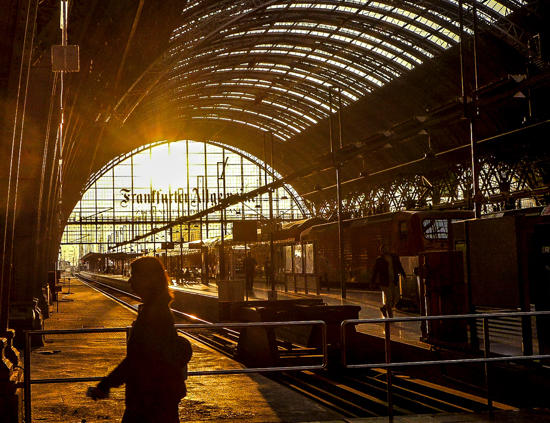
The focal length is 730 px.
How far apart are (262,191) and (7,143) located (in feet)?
60.0

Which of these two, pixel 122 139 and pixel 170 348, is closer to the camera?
pixel 170 348

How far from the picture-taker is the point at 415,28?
1499 inches

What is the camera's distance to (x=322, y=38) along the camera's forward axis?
136 feet

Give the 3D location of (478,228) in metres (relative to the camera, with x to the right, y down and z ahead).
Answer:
(3.36, 0.28, 11.92)

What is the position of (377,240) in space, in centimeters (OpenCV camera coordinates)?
(403, 114, 2860)

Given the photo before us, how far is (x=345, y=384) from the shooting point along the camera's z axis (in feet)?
44.0

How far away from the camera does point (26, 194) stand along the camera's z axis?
15.0m

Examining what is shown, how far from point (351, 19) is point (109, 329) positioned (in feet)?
110

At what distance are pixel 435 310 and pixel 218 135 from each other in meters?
55.8

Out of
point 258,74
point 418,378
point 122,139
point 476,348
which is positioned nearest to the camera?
point 476,348

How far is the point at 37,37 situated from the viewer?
1388 cm

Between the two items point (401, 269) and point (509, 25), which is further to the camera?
point (509, 25)

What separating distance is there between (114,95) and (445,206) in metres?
14.7

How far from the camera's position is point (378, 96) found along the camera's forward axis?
148 feet

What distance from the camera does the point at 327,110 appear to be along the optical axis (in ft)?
170

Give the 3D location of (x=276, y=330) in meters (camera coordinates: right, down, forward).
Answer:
(0.03, 2.95, 18.11)

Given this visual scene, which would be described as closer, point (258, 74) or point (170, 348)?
point (170, 348)

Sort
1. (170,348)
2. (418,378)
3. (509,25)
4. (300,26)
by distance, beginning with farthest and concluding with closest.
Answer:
(300,26) > (509,25) > (418,378) > (170,348)

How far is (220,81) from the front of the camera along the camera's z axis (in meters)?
50.1

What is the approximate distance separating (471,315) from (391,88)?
3751cm

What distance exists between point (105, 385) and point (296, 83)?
155 ft

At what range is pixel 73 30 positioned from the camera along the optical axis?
55.6ft
